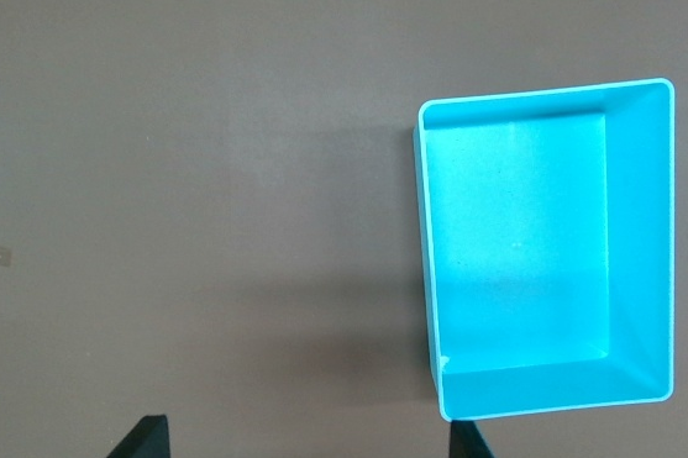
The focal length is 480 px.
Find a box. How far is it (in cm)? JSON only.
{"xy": [640, 231], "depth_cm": 50.3}
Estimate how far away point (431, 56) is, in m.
0.533
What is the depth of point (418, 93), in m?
0.539
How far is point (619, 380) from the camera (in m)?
0.516
